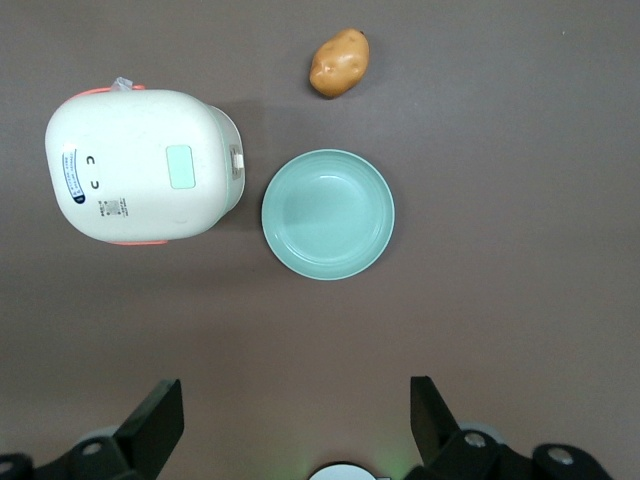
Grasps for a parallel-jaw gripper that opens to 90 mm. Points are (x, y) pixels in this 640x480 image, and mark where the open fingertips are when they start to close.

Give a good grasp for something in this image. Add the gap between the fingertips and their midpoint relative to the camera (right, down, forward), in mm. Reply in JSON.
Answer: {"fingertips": [[320, 38], [359, 91]], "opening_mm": 87, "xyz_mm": [22, -240, 526]}

